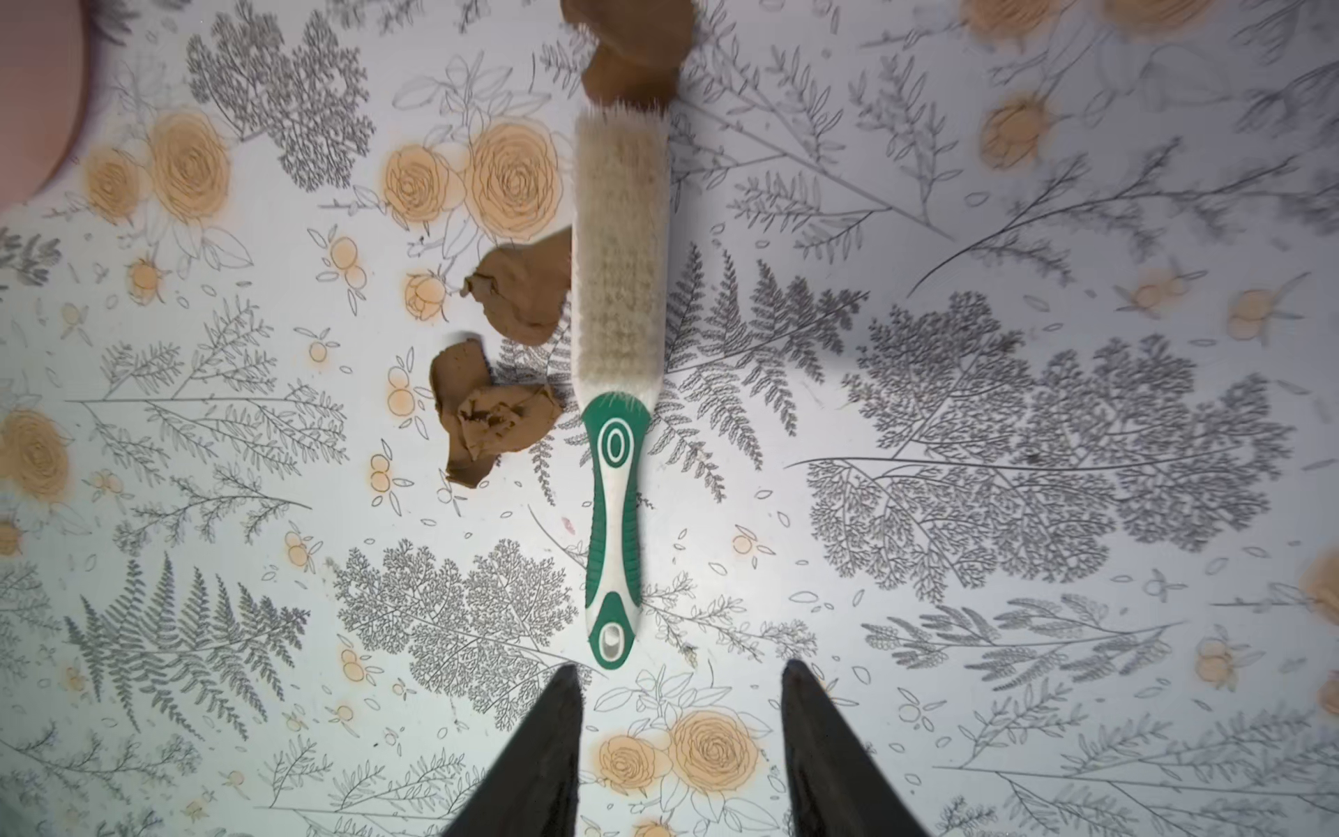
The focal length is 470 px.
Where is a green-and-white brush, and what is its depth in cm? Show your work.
Pixel: (617, 347)
Endpoints: (605, 668), (624, 107)
Apparent span = sqrt((624 - 605)^2 + (668 - 107)^2) = 561 px
Real span ≈ 20.5 cm
Distance from the camera = focal length * real span / apparent span = 470 * 20.5 / 561 = 17.2 cm
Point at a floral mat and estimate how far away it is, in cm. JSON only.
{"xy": [1015, 217], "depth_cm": 15.6}
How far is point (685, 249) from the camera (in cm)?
17.4
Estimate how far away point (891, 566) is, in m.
0.182
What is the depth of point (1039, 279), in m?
0.158
